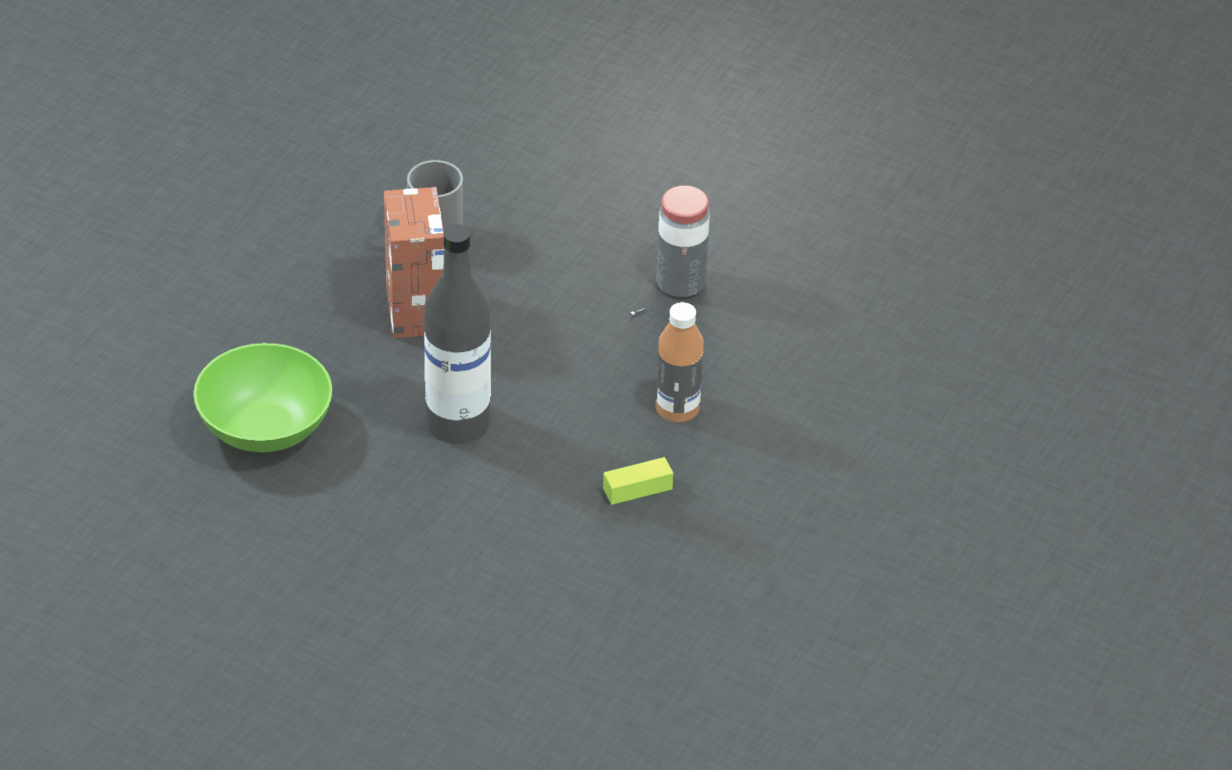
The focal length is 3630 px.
### What's the distance from my viewpoint to the jar at (682,242)? Tell me briefly.
Around 4.39 m.

### What's the distance from my viewpoint to the bottle at (680,366)? Tell me briefly.
Around 4.25 m.

### What's the distance from my viewpoint to the bowl at (263,397)? Tell me briefly.
Around 4.32 m.

### What's the distance from my viewpoint to the point at (659,217)? Tell me briefly.
Around 4.40 m.

